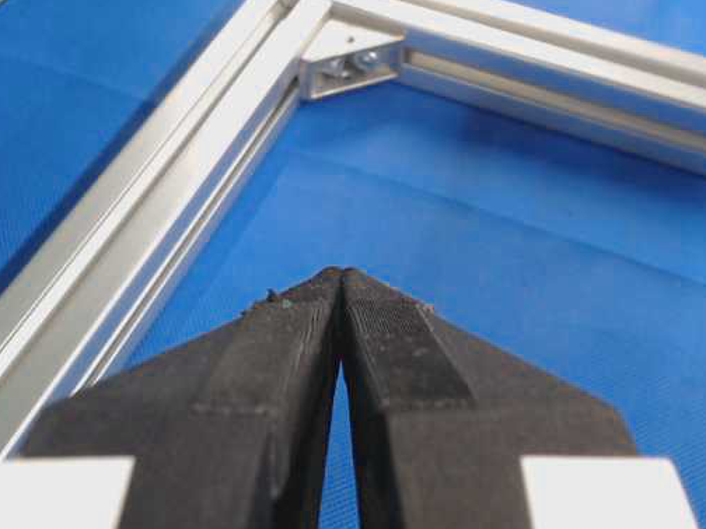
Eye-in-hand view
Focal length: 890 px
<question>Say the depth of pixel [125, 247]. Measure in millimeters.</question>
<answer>241</answer>
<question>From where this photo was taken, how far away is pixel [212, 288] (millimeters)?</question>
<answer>259</answer>
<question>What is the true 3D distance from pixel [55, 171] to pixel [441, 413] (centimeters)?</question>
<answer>23.8</answer>
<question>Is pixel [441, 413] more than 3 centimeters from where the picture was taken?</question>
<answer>yep</answer>
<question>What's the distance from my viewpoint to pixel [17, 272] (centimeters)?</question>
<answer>25.9</answer>
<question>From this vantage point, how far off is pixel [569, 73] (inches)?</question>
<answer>11.4</answer>
